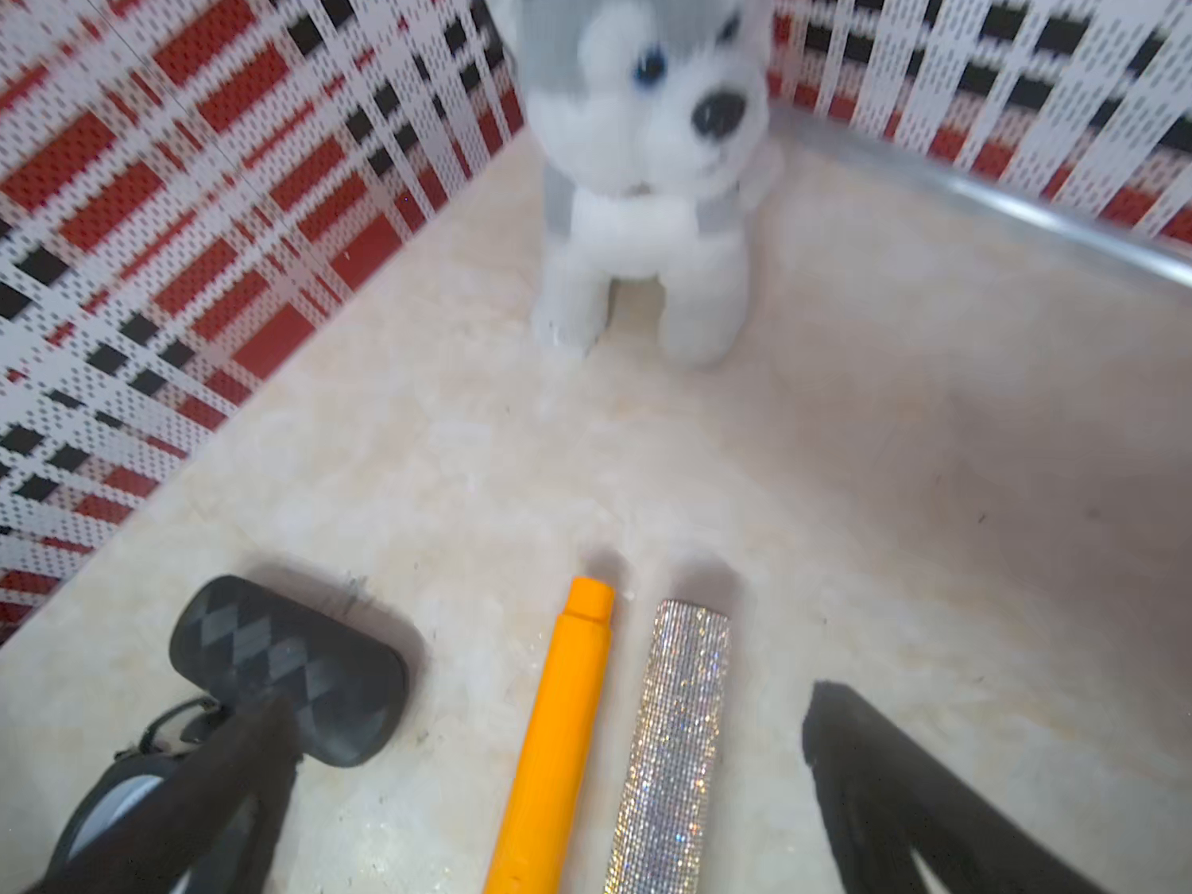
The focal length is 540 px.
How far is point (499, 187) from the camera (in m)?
0.464
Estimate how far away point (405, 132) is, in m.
0.470
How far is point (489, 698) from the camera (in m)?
0.299
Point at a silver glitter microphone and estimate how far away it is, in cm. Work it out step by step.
Position in the image: (660, 826)
Edge pixels: (630, 757), (711, 771)
Size in the image = √((711 − 630)² + (771 − 757)²) = 82 px
Actual size ≈ 3.6 cm
Distance = focal length × actual size / size in the image = 540 × 3.6 / 82 = 23.7 cm
